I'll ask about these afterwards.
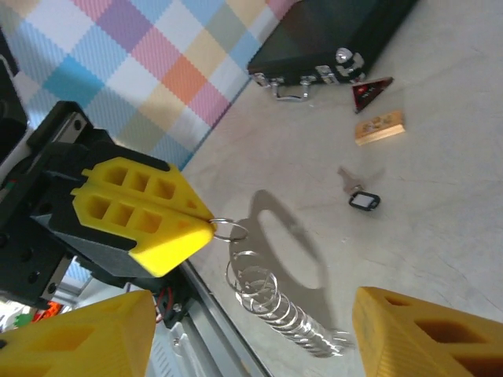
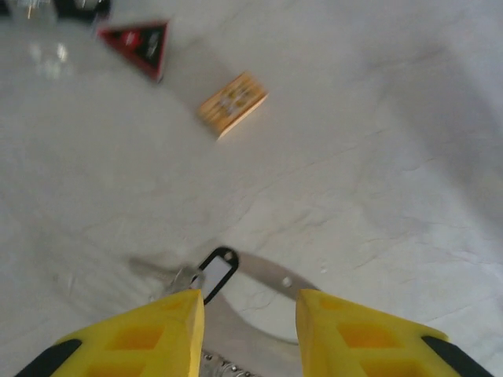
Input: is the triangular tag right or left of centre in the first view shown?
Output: Right
